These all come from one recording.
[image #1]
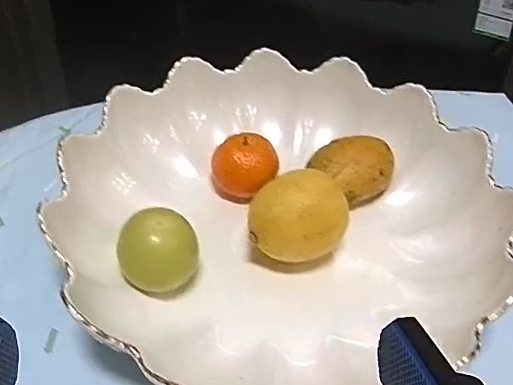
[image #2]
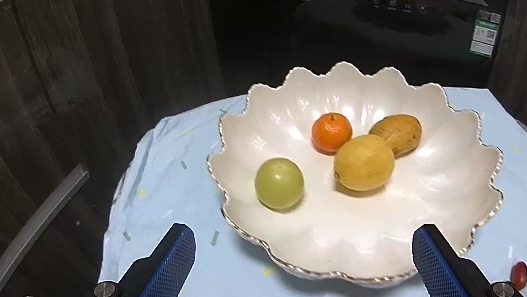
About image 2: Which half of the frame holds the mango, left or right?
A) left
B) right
B) right
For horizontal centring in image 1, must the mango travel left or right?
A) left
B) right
A) left
